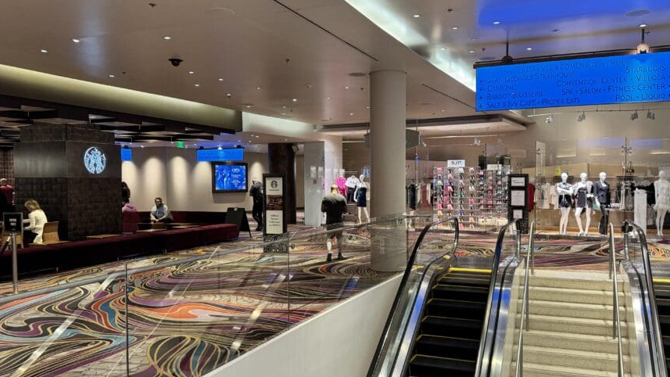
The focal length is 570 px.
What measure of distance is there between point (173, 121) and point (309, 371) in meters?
11.5

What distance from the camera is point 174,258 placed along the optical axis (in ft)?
14.6

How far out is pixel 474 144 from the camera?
71.9 ft

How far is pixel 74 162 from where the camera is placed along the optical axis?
12.9m

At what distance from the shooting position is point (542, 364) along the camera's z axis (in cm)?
745

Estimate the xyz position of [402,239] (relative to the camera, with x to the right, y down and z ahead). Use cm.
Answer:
(107, 82, 900)

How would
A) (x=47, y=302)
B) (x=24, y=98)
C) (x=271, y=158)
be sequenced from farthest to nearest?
(x=271, y=158), (x=24, y=98), (x=47, y=302)

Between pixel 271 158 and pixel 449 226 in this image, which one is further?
pixel 271 158

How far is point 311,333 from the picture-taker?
6.07 m

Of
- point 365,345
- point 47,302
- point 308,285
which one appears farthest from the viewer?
point 365,345

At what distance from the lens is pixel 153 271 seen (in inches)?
159

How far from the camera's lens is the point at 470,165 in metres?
21.7

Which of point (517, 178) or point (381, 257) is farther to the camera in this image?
point (517, 178)

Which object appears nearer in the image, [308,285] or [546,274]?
[308,285]

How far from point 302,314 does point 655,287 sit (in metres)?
5.08

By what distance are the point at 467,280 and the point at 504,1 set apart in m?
4.19

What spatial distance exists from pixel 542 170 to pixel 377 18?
899cm

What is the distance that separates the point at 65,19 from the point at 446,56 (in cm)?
648

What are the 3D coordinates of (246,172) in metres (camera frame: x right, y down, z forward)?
(-4.00, -0.72, 25.89)

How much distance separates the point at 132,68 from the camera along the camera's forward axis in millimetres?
10447

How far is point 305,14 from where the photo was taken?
7.10 metres

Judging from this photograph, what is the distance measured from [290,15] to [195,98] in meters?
7.56

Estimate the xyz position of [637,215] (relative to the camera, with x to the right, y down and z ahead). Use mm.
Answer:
(7474, 666, 13735)
